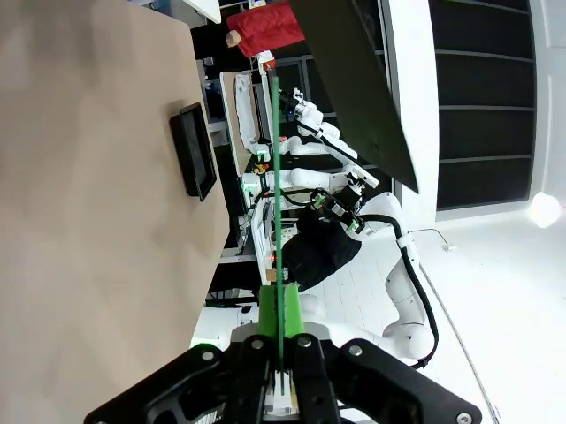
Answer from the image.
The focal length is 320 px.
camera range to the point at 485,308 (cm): 308
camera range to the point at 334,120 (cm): 458
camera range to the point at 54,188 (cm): 26
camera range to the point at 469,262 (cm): 386
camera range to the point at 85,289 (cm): 29
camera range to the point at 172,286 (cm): 51
